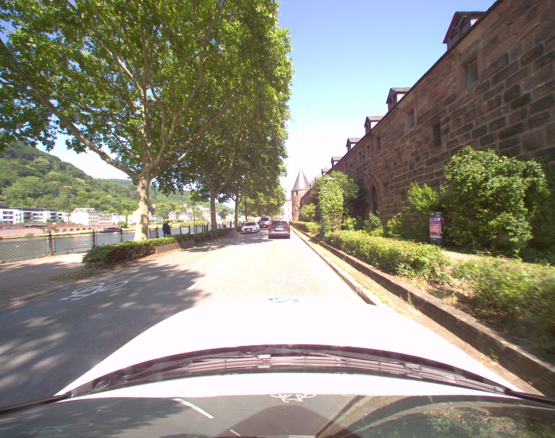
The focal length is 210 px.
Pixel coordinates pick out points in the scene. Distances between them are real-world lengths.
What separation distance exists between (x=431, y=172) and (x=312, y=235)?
7.83 metres

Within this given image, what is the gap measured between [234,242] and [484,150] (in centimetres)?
1345

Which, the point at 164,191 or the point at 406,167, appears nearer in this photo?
the point at 406,167

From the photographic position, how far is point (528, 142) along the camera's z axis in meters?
7.02

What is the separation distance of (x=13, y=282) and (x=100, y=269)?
192 cm

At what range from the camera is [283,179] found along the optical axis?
1654 inches

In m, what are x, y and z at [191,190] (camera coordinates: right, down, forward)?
(-16.61, -4.96, 38.16)

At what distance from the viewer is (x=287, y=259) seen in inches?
299

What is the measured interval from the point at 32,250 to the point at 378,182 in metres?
22.3

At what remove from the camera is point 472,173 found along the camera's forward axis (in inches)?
260

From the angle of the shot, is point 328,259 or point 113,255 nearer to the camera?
point 328,259

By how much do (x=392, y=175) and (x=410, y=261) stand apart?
13.2 metres

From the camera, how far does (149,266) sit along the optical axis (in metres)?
7.66

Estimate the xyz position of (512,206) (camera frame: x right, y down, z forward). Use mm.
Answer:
(6714, -312, 6031)

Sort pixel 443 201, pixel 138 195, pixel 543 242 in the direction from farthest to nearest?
pixel 138 195 > pixel 443 201 > pixel 543 242

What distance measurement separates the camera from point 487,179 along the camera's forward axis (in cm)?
620

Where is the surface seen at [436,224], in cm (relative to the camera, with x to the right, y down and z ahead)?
(628, 26, 841)

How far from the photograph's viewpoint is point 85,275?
21.3 feet

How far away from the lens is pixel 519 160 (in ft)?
20.8

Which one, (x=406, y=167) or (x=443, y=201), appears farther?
(x=406, y=167)

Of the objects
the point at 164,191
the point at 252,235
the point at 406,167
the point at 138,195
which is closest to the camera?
the point at 138,195

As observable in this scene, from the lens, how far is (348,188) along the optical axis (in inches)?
773

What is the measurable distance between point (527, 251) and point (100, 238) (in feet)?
66.5
